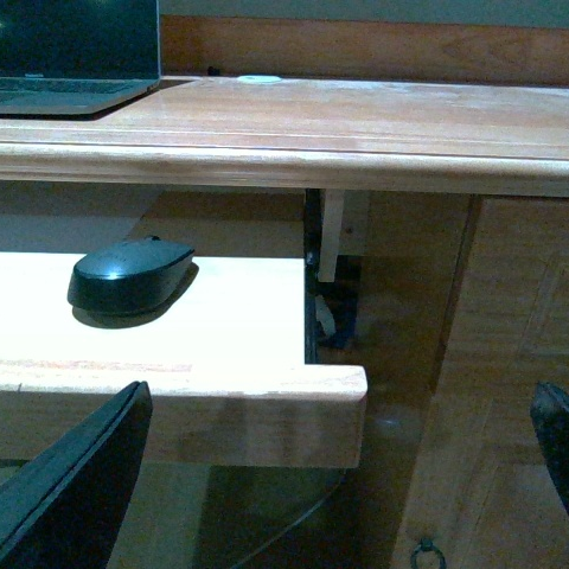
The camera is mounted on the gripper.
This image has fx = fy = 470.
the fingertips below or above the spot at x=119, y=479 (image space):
above
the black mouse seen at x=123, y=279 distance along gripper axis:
156 mm
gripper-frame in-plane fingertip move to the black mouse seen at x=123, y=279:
left: 103 mm, then down: 58 mm
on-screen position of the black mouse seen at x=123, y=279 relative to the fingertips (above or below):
above
